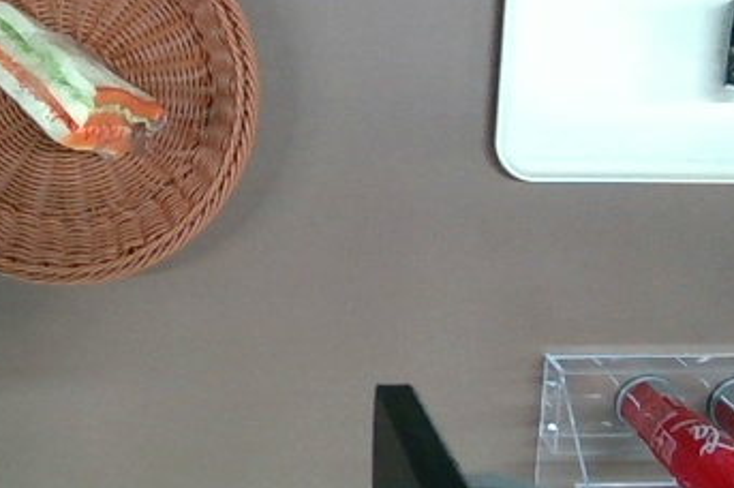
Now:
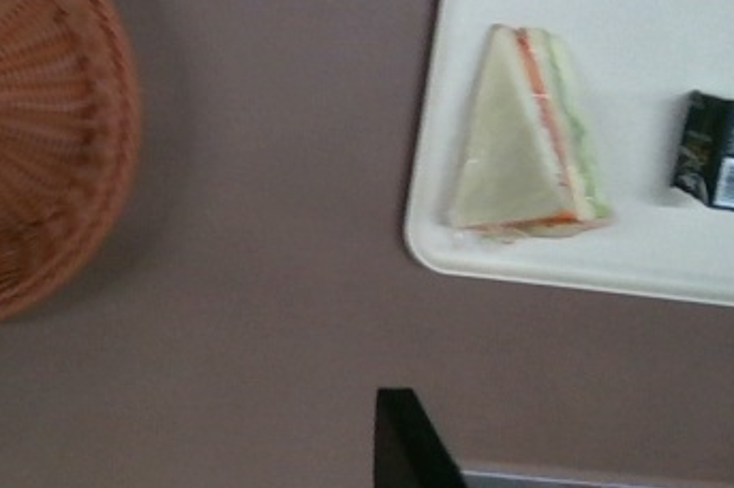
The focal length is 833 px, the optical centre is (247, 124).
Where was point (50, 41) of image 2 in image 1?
[168, 21]
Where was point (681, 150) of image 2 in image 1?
[731, 51]
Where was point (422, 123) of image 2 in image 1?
[500, 53]
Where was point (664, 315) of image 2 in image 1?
[729, 199]
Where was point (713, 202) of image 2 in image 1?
out of view
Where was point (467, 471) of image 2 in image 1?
[567, 356]
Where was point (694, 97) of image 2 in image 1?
out of view
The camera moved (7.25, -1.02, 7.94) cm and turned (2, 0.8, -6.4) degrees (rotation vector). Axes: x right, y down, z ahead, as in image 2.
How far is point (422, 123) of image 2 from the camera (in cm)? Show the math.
In image 1: (500, 53)
Lens distortion: small
Corrected for the turn = (500, 53) rotated by (-2, -0.8, 6.4) degrees = (492, 110)
Shift in x = 492 - 422 = 70 px
Pixels from centre = 492 - 247 = 245 px
Depth = (focal length * move right - pixels from centre * move ahead) / shift = (833 * 7.25 - 245 * 7.94) / 70 = (6039.25 - 1945.3) / 70 = 4093.95 / 70 = 58.5 cm
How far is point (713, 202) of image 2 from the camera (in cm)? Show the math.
In image 1: out of view, so can't triangulate
Depth by eye: about 53.4 cm
